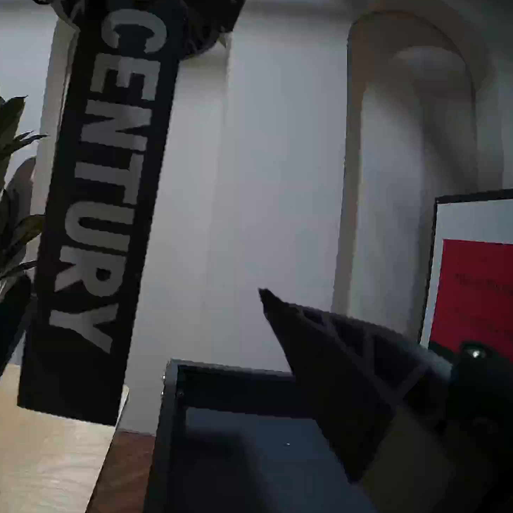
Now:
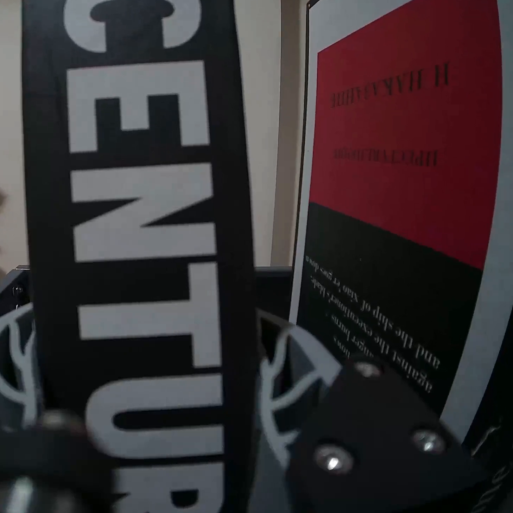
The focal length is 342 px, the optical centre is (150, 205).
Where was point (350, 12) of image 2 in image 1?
[473, 228]
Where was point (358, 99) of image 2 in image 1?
[473, 285]
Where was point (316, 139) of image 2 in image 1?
[438, 297]
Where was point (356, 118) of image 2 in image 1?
[471, 296]
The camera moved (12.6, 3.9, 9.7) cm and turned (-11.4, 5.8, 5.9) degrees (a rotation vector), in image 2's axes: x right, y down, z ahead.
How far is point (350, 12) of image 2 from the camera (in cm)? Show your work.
In image 1: (473, 228)
Lens distortion: too large to triangulate
Depth ~ 14.9 cm
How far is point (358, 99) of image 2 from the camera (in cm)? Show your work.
In image 1: (473, 285)
Lens distortion: too large to triangulate
Depth ~ 15.0 cm
